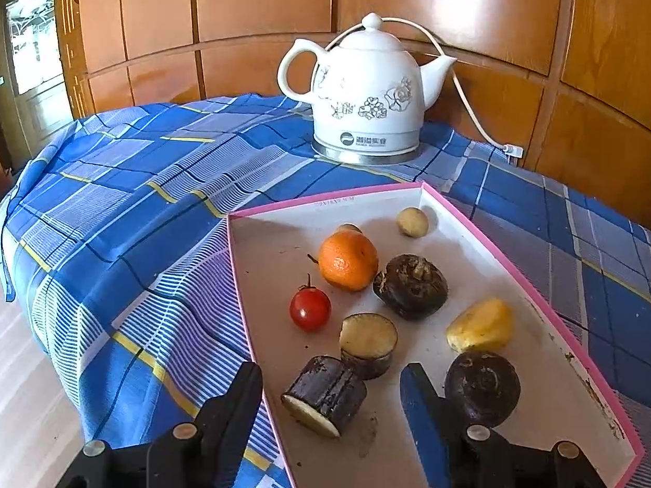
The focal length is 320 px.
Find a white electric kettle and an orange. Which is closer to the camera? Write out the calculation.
White electric kettle: pixel (371, 96), depth ≈ 32.0 cm
Orange: pixel (348, 258), depth ≈ 20.3 cm
Depths: 20.3 < 32.0
Answer: orange
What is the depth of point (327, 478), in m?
0.14
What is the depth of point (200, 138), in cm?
45.8
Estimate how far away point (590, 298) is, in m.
0.23
